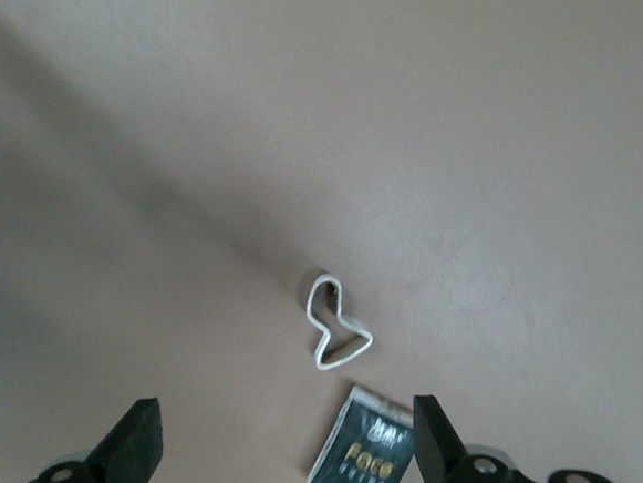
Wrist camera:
the black packet near (364, 453) range from camera:
10.7 inches.
the spot at (45, 136) depth estimate:
11.0 inches.
measured distance the black packet near (364, 453) to the spot at (446, 130):
8.4 inches.
the spot at (131, 474) distance from viewpoint:
4.8 inches.
the spot at (197, 96) distance from viewpoint:
10.9 inches.
the spot at (446, 130) camera distance:
10.9 inches.
the spot at (20, 216) z-depth:
11.2 inches.
